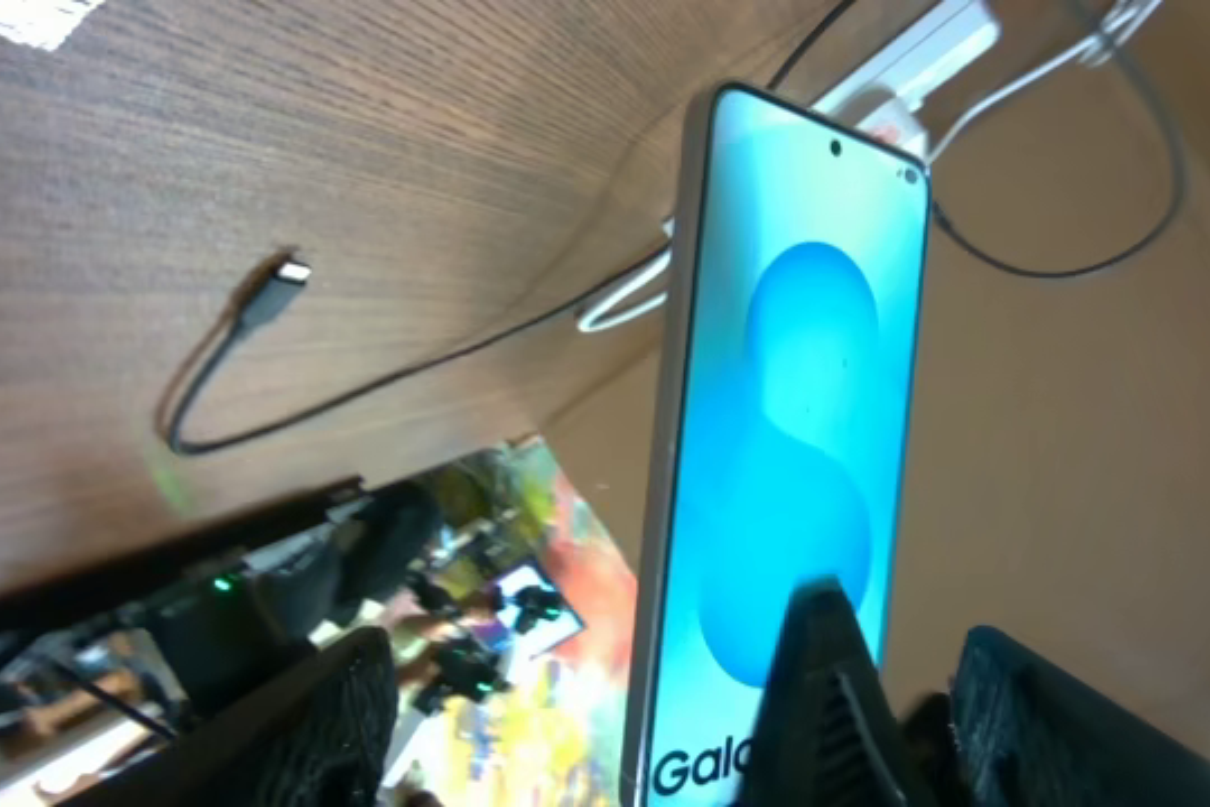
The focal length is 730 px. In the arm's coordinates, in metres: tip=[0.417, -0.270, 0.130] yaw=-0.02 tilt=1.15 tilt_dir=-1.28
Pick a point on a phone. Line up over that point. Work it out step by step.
Phone: at (803, 205)
Where the gripper would land: above the image
Error right in the image ≈ 0.062 m
Error up in the image ≈ -0.040 m
Image right, in the arm's axes = (cos(yaw), sin(yaw)) = (cos(-0.02), sin(-0.02)) = (1.000, -0.020)
Image up, in the arm's axes = (-sin(yaw), cos(yaw)) = (0.020, 1.000)
Move = error right × image right + error up × image up = 0.062 × (1.000, -0.020) + (-0.040) × (0.020, 1.000) = (0.061, -0.041) m
Target = tip + move = (0.417, -0.270) + (0.061, -0.041) = (0.478, -0.311) m
Length of the move = √(0.061² + (-0.041)²) = 0.073 m
Lined up already (within 0.02 m)? 0.073 ≥ 0.02, so no
